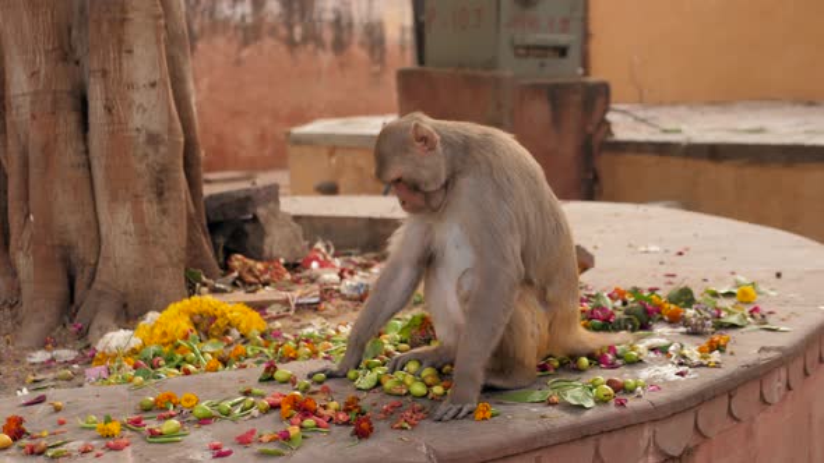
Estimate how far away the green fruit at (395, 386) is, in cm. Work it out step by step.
Edges: (383, 387), (408, 387)
True size: about 9.6 cm
Size in the image = 408 - 383 = 25 px
Focal length: about 1000 px
Depth = focal length * true size / size in the image = 1000 * 9.6 / 25 = 384.0 cm
